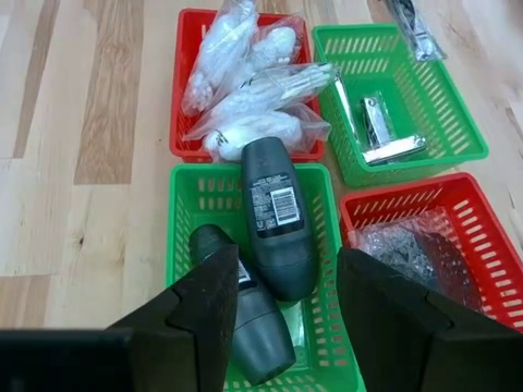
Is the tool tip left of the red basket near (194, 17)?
No

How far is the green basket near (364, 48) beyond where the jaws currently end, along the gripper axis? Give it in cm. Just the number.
28.3

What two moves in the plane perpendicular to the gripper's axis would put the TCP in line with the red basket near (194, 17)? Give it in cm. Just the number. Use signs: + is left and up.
[6.4, 9.7]

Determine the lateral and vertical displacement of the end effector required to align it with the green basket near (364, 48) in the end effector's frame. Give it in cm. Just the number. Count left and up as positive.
[-9.9, 7.3]

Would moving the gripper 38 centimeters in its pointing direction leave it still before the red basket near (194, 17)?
No

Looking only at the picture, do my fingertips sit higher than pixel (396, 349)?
Yes

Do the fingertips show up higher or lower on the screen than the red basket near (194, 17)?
Lower

